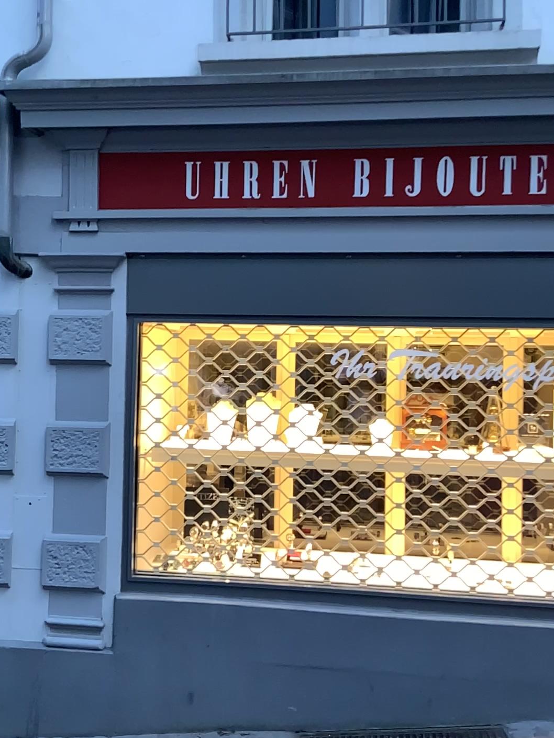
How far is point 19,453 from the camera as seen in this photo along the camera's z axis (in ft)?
13.4

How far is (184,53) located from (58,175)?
2.76 feet

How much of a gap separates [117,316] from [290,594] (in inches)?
61.1

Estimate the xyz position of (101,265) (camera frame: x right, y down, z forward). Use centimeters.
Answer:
(-85, -50, 402)

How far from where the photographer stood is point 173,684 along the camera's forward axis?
13.0 ft

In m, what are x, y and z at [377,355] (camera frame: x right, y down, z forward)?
(0.47, -0.06, 3.97)

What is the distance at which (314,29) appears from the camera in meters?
4.03

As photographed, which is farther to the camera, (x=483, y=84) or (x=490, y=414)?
(x=490, y=414)

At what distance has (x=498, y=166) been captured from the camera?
12.4 ft

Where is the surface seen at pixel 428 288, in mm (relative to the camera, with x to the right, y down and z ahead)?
(696, -371, 3882)

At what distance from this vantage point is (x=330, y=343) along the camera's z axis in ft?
13.0

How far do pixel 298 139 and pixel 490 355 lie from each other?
4.41 ft

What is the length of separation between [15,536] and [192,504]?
880 mm

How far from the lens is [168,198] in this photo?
13.0 ft

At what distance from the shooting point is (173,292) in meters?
4.02

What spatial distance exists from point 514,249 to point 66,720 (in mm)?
3039

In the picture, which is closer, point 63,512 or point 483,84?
point 483,84

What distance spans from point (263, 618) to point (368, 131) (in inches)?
90.1

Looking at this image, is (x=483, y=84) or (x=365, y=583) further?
(x=365, y=583)

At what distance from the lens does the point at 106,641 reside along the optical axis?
13.1 feet

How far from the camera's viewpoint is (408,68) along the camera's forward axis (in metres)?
3.66
